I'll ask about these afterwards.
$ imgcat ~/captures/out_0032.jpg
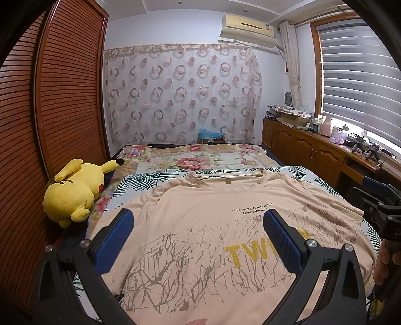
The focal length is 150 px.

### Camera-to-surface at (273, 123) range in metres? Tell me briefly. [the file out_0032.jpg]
Close to 2.0 metres.

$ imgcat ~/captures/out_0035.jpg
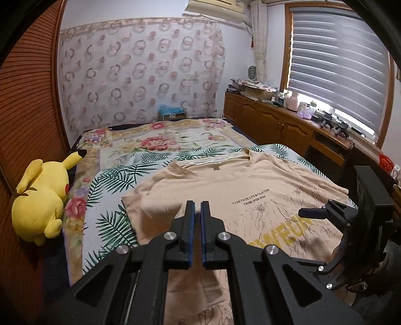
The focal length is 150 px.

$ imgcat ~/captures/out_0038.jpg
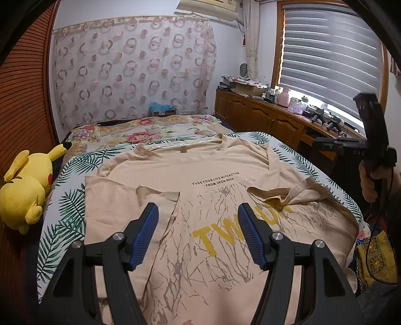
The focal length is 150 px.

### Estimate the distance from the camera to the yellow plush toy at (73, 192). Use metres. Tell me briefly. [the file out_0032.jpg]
Looks like 0.5 metres.

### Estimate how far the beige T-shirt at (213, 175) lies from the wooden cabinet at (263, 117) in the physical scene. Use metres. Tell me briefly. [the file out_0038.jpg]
About 1.5 metres apart.

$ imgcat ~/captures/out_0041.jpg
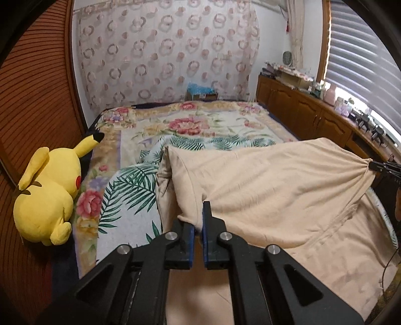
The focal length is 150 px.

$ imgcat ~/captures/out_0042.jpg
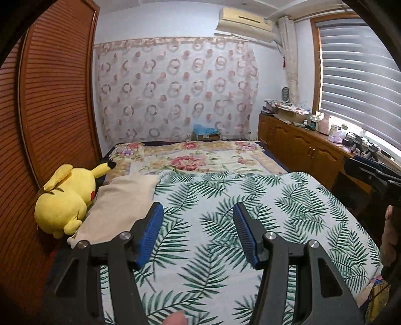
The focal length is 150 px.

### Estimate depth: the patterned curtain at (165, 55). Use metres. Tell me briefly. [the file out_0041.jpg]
Roughly 1.4 metres.

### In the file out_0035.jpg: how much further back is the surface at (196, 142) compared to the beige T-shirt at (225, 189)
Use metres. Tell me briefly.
Roughly 0.8 metres farther from the camera.

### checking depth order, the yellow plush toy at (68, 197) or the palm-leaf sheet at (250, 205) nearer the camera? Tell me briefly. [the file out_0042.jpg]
The palm-leaf sheet, it seems.

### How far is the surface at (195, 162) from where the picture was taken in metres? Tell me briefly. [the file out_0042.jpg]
Roughly 1.2 metres.

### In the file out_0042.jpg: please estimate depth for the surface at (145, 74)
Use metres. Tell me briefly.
About 1.6 metres from the camera.

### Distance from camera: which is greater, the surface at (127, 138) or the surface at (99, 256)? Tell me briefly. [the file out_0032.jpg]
The surface at (127, 138), I'd say.

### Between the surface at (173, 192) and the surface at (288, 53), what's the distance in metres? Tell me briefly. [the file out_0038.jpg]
Roughly 2.2 metres in a straight line.

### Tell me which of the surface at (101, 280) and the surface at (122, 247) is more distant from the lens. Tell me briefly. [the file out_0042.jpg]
Probably the surface at (101, 280).

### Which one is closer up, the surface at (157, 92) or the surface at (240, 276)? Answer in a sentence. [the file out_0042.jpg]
The surface at (240, 276) is nearer the lens.

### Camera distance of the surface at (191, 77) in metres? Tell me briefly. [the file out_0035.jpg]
1.8 metres, roughly.

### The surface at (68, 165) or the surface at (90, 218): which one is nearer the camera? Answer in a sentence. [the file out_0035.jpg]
The surface at (90, 218) is the nearer one.

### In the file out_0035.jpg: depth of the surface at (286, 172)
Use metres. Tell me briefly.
0.4 metres, roughly.

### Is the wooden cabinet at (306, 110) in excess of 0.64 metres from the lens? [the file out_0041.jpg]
yes

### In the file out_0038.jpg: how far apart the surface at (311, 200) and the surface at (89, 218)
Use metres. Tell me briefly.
~0.4 metres

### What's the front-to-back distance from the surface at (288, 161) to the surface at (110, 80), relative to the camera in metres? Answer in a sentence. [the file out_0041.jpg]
That's about 1.1 metres.

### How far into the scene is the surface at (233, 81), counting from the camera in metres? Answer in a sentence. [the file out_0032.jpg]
The camera is 1.9 metres from the surface at (233, 81).

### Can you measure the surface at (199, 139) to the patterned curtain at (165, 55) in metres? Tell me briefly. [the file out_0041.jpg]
Approximately 1.3 metres.

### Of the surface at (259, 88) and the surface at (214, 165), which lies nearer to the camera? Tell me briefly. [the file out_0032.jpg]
The surface at (214, 165), it seems.

